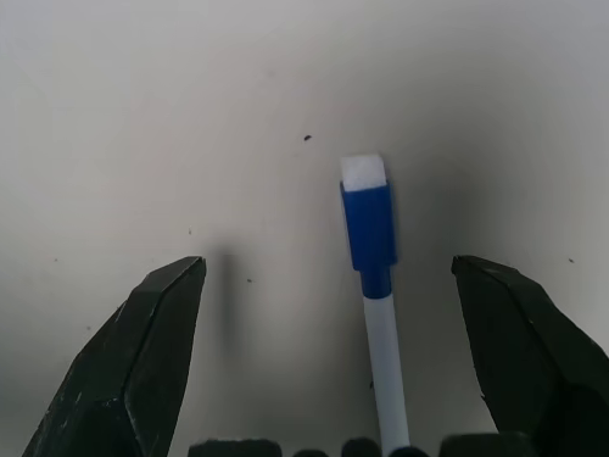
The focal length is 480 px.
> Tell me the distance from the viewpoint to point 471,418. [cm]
About 17.0 centimetres.
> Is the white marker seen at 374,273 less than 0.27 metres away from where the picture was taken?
Yes.
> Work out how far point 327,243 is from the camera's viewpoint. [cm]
About 14.2 centimetres.
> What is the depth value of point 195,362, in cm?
About 15.6 centimetres.
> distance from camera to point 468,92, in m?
About 0.128 metres.
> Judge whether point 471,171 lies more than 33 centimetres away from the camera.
No.
